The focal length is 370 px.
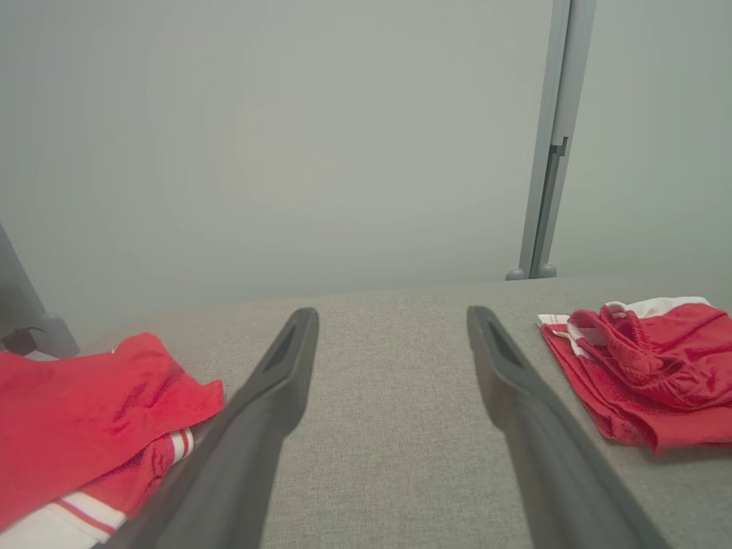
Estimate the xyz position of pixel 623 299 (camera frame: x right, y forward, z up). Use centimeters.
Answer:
(29.9, 40.6, -2.9)

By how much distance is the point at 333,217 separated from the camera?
28.29 inches

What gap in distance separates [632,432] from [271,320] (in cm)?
36.3

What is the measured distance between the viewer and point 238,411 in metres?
0.07

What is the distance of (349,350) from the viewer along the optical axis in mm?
365

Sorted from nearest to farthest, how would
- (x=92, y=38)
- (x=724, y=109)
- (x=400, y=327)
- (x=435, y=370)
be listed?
(x=435, y=370), (x=400, y=327), (x=92, y=38), (x=724, y=109)

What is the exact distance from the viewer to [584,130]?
2.185 feet

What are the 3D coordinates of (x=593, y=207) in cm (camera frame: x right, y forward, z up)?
(46.7, 73.2, 13.8)

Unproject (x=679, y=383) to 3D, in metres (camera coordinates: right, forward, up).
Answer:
(0.205, 0.221, -0.072)

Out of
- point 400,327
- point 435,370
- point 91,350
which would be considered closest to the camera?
point 435,370

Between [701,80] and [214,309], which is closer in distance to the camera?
[214,309]

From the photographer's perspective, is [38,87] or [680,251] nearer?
[38,87]

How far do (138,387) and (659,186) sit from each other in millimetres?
913

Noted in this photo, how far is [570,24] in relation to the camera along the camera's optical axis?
1.954 ft

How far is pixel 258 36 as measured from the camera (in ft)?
1.94

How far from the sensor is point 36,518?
0.707ft

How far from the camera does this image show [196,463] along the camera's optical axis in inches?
2.49

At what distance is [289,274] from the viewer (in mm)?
766

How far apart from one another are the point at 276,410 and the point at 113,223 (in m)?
0.77

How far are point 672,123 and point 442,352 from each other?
2.271 ft

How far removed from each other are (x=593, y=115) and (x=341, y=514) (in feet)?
2.46

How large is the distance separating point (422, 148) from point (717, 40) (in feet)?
1.81

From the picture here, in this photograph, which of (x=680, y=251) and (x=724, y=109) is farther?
(x=680, y=251)
